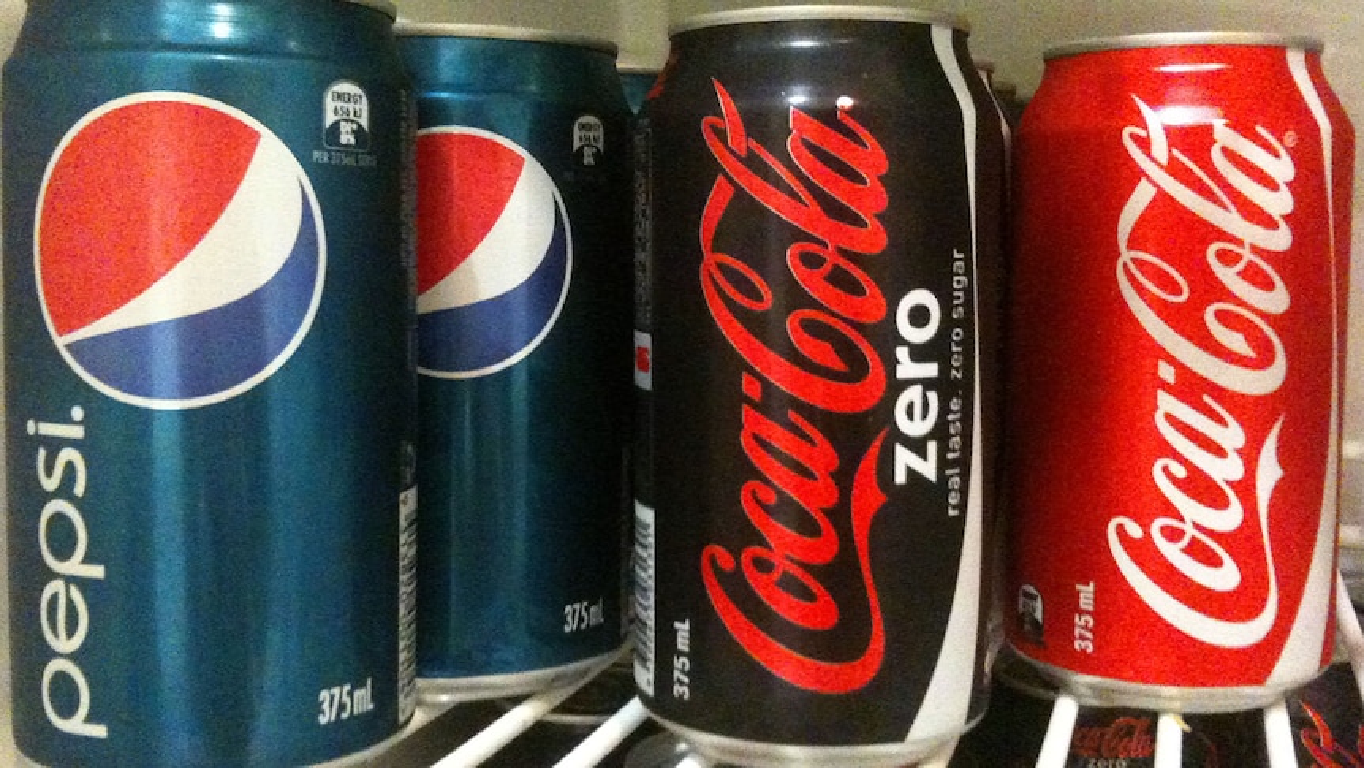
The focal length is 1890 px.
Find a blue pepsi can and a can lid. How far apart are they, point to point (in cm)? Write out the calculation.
Blue pepsi can: at (518, 357), depth ≈ 37.4 cm
Can lid: at (1182, 41), depth ≈ 36.7 cm
Difference in the image plane ≈ 14.3 cm
Depth difference = 37.4 - 36.7 = 0.7 cm
Straight-line distance = sqrt(difference in the image plane^2 + depth difference^2) = sqrt(14.3^2 + 0.7^2) = 14.3 cm
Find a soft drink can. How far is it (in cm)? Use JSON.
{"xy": [1178, 371], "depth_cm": 36.3}
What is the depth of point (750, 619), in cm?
34.5
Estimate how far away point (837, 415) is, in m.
0.340
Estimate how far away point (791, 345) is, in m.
0.339
